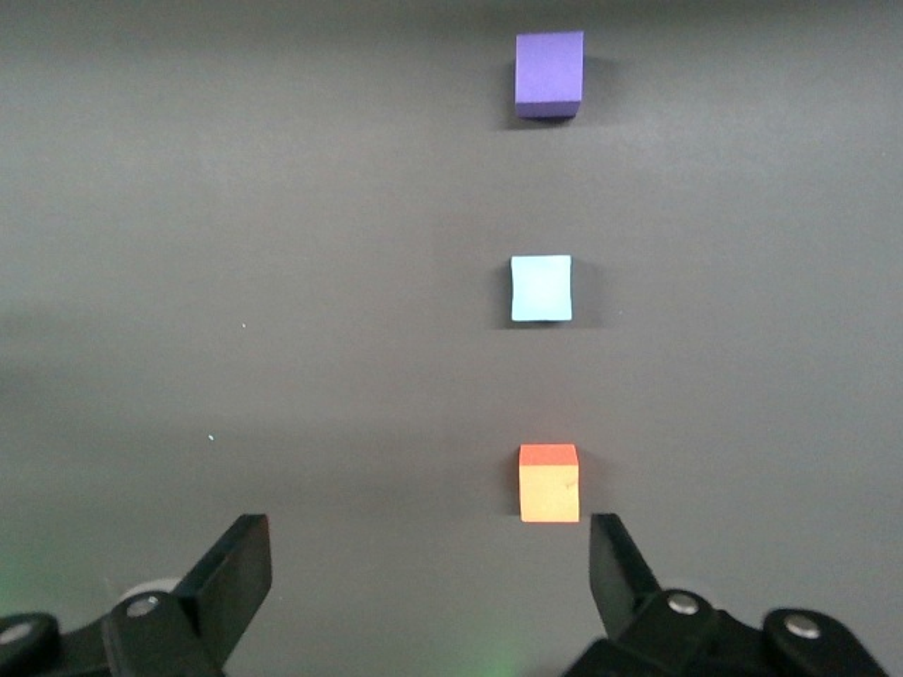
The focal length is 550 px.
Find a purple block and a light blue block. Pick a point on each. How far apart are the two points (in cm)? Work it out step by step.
Purple block: at (550, 57), depth ≈ 49.7 cm
Light blue block: at (541, 299), depth ≈ 53.9 cm
Offset in the image plane ≈ 22.0 cm
Depth offset = 53.9 − 49.7 = 4.2 cm
Total distance = √(offset in the image plane² + depth offset²) = √(22.0² + 4.2²) = 22.4 cm
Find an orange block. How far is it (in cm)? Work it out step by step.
Pixel: (550, 468)
Opposite edges: (549, 444), (549, 521)
Span in pixels = 521 − 444 = 77 px
Actual span ≈ 8.0 cm
Depth = focal length × actual span / span in pixels = 550 × 8.0 / 77 = 57.1 cm
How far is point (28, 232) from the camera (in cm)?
66.1
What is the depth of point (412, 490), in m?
0.65
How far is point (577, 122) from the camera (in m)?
0.56
